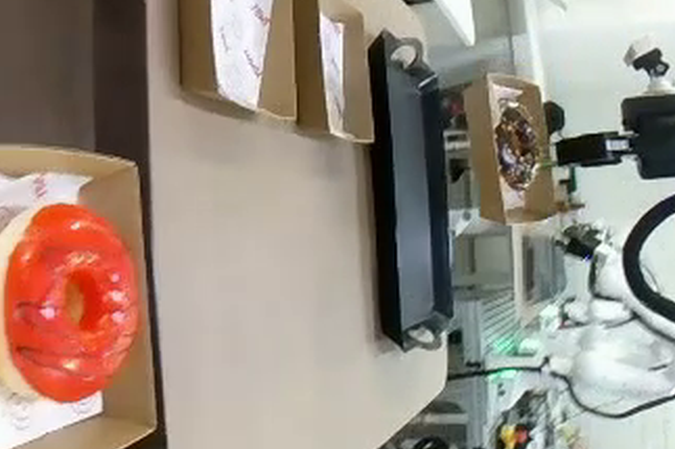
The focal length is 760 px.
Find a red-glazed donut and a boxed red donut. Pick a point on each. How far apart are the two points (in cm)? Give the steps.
Red-glazed donut: pixel (59, 316), depth ≈ 32.3 cm
Boxed red donut: pixel (13, 427), depth ≈ 33.3 cm
Offset across the image ≈ 5.9 cm
Depth offset = 33.3 − 32.3 = 1.0 cm
Total distance = √(offset across the image² + depth offset²) = √(5.9² + 1.0²) = 6.0 cm
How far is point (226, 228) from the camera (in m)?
0.55
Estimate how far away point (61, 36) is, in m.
0.38
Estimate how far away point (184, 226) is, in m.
0.50
